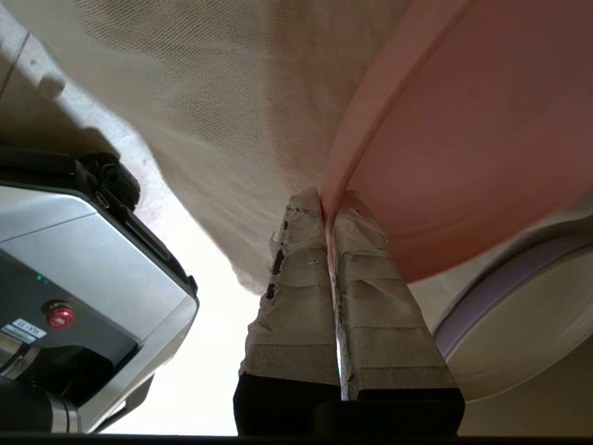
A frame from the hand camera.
What's the range from the camera to the surface at (117, 46), in mm? Roughly is fine. 124
Depth of the surface at (15, 226) from the viewer, in mm? Roughly is fine. 362
Say the depth of the surface at (472, 173). (in mm) Roughly is fine. 188
